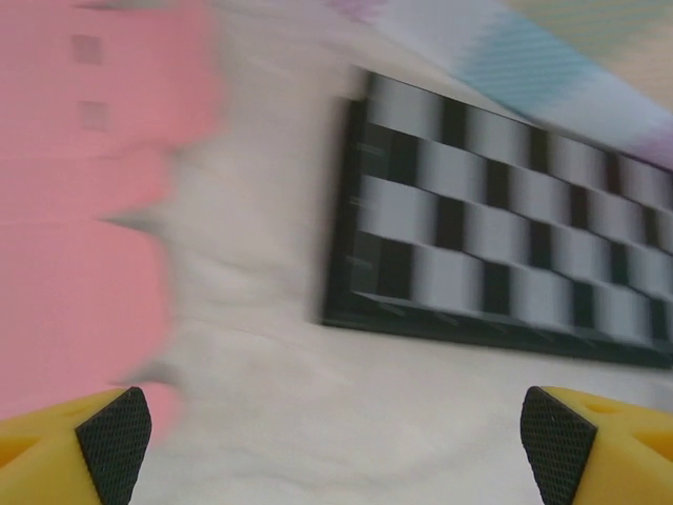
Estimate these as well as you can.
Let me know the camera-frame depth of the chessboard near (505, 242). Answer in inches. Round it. Around 12 inches.
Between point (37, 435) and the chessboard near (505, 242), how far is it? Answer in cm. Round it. It's about 29 centimeters.
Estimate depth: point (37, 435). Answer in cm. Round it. Close to 7 centimeters.
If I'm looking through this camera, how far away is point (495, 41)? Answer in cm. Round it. Maybe 33 centimeters.
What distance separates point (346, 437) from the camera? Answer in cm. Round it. Roughly 28 centimeters from the viewpoint.
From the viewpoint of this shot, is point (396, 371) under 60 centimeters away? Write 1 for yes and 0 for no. 1
